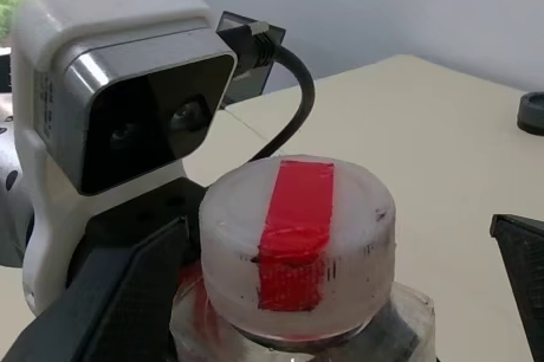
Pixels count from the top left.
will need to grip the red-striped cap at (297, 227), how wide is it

3.8 centimetres

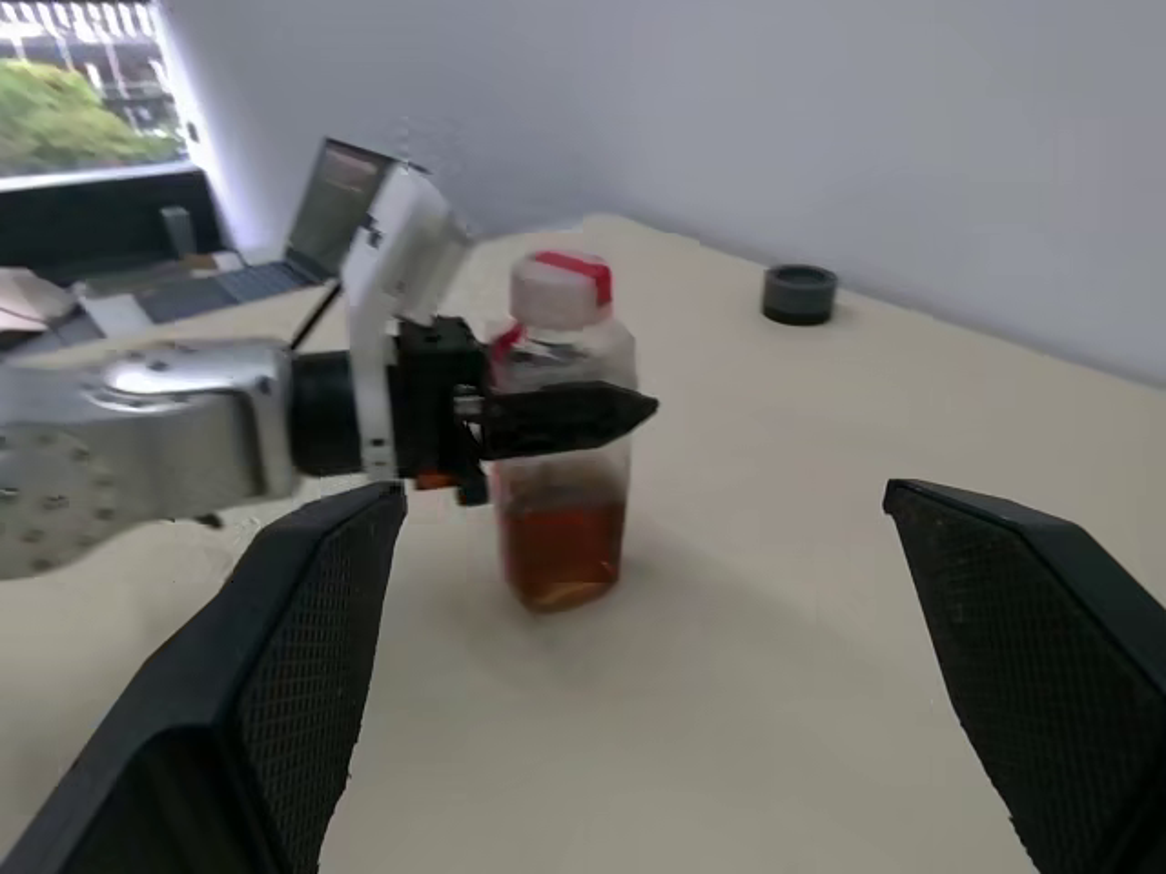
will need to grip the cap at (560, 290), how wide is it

3.4 centimetres

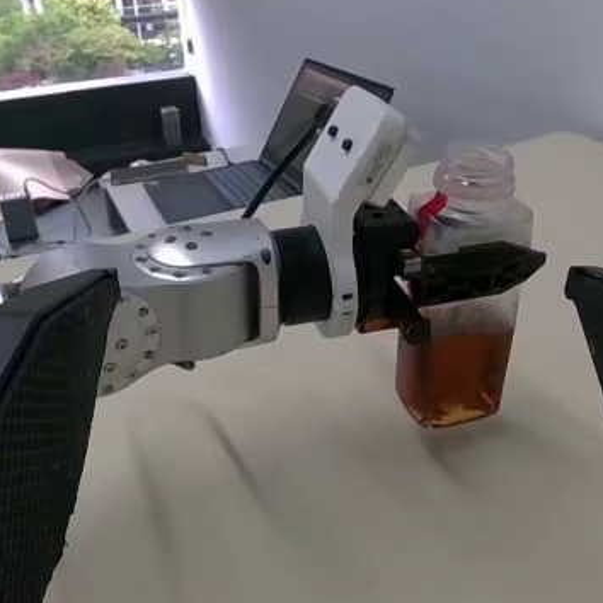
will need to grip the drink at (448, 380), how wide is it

5.7 centimetres

